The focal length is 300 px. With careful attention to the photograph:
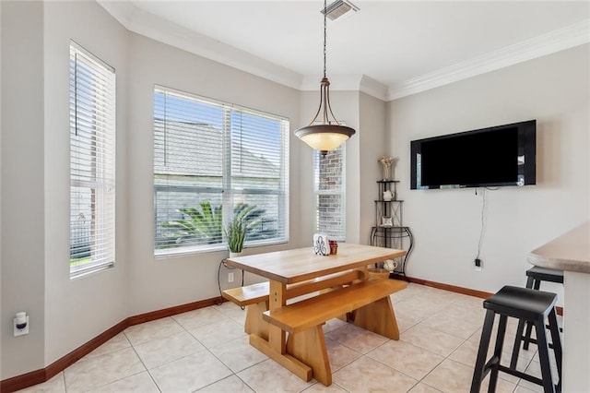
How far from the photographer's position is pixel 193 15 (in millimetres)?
2869

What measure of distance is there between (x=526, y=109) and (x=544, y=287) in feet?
6.50

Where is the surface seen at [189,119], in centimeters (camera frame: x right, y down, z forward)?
(-118, -86, 331)

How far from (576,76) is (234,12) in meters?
3.56

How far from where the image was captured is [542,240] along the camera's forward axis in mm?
3268

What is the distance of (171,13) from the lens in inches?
112

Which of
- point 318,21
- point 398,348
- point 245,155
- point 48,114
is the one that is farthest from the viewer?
point 245,155

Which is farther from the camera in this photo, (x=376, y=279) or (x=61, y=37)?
(x=376, y=279)

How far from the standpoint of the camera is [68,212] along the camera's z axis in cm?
224

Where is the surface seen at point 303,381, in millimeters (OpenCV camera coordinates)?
(60, 1263, 2029)

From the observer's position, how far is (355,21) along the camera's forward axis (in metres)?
2.94

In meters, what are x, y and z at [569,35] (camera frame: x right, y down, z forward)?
(2.86, -1.68, 3.09)

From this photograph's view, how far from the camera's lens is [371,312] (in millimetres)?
2793

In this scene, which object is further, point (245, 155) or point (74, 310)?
point (245, 155)

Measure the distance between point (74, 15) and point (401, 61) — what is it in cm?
343

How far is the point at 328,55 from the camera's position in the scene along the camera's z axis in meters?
3.67

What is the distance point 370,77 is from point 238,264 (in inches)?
131

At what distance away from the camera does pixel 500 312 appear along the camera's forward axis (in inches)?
64.0

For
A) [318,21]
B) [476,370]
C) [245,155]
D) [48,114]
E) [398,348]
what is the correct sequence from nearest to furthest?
1. [476,370]
2. [48,114]
3. [398,348]
4. [318,21]
5. [245,155]

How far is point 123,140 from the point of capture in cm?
282

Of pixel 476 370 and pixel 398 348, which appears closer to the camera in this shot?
pixel 476 370

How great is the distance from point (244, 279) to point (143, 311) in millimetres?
1184

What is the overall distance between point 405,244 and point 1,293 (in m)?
4.40
